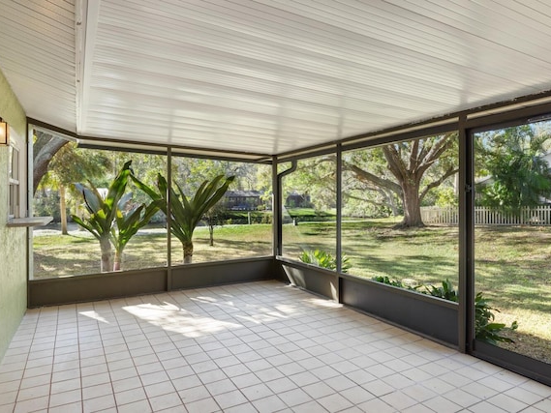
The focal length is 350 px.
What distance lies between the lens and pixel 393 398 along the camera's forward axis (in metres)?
2.72

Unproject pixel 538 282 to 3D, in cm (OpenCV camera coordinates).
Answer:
(244, 71, 315)

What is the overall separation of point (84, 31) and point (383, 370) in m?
3.51

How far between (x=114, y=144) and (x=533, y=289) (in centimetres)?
596

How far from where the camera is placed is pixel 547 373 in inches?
116

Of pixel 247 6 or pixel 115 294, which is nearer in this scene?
pixel 247 6

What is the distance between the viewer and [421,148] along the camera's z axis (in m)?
6.20

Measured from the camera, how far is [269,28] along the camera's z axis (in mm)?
2005

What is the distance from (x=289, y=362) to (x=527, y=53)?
3171 mm

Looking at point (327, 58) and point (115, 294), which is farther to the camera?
point (115, 294)

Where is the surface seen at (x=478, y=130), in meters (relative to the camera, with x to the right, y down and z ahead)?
(2.10, -0.79, 3.51)

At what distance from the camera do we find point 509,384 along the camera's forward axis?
2.94m

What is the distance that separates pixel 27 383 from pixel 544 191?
482cm

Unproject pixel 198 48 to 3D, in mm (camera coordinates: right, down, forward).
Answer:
(-511, -1042, 2298)

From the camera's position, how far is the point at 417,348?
3679 mm

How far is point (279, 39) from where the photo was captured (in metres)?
2.12

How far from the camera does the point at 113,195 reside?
5947mm

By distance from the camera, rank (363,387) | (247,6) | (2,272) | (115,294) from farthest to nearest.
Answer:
1. (115,294)
2. (2,272)
3. (363,387)
4. (247,6)

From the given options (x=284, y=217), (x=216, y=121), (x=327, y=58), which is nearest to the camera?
(x=327, y=58)

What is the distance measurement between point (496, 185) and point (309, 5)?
2.78 meters

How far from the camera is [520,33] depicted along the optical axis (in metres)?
1.99

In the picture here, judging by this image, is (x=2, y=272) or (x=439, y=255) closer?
(x=2, y=272)

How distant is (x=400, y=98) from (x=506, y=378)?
2.73m
